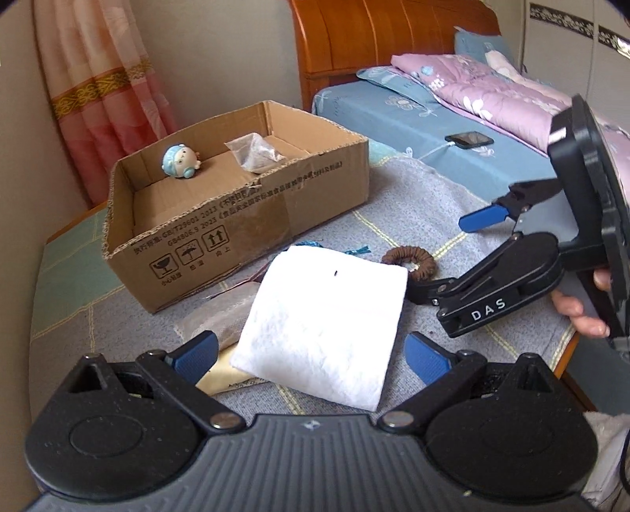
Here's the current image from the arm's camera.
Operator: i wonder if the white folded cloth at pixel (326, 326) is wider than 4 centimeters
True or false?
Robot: True
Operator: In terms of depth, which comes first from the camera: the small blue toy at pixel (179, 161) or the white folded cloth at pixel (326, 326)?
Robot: The white folded cloth sits closer.
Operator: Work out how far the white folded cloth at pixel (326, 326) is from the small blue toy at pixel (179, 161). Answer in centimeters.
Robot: ~30.4 centimeters
